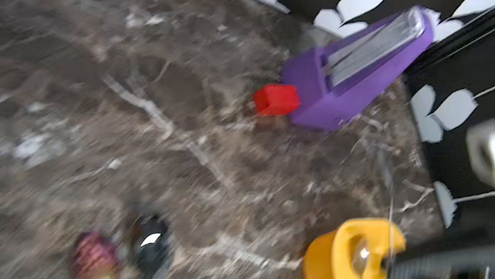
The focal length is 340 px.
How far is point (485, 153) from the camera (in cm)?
22.7
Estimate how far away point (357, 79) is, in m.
0.439
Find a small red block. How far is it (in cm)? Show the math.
Pixel: (277, 98)
Edges: (254, 101), (298, 97)
Apparent span = √((298 - 254)² + (101 - 97)²) = 44 px
Actual span ≈ 6.3 cm
Distance = focal length · actual span / apparent span = 340 · 6.3 / 44 = 48.7 cm
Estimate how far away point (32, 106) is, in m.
0.286
